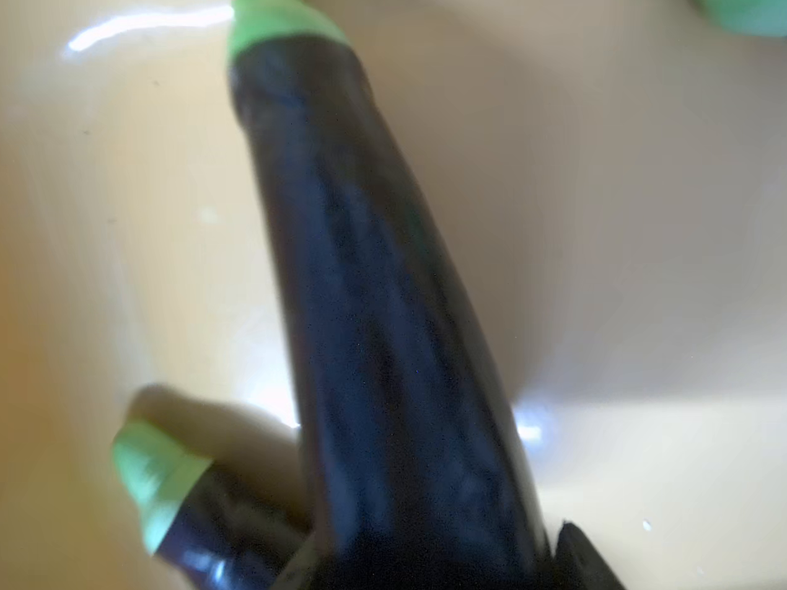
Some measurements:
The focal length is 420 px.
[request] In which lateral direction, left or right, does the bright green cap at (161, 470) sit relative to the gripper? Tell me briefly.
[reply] The bright green cap at (161, 470)? left.
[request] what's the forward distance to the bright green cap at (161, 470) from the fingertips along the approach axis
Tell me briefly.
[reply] The bright green cap at (161, 470): 2.1 centimeters.
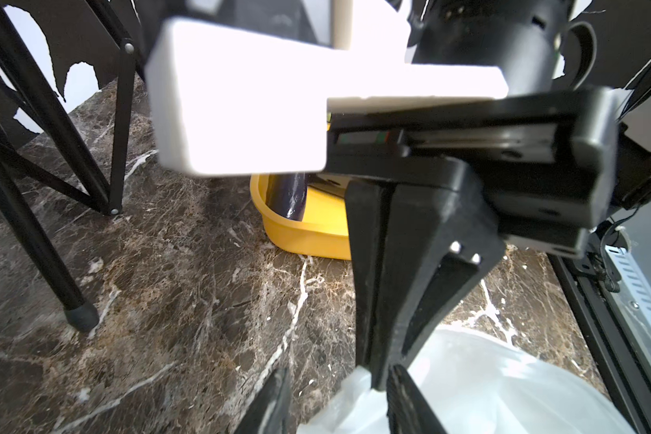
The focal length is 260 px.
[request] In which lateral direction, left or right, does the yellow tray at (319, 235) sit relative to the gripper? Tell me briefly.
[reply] The yellow tray at (319, 235)? left.
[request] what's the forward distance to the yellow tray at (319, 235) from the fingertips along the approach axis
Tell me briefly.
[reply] The yellow tray at (319, 235): 16.5 centimeters.
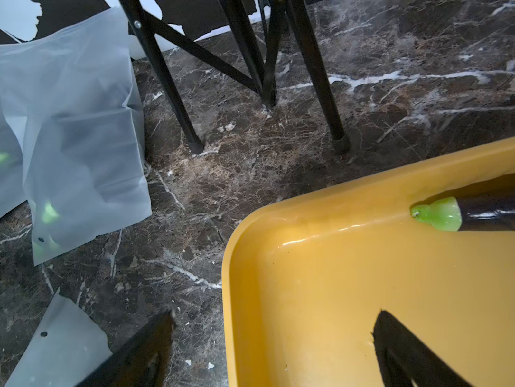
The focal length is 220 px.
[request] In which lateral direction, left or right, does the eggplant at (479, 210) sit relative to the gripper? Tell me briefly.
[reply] The eggplant at (479, 210)? right.
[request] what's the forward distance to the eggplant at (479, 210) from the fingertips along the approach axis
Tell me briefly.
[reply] The eggplant at (479, 210): 9.7 centimeters.
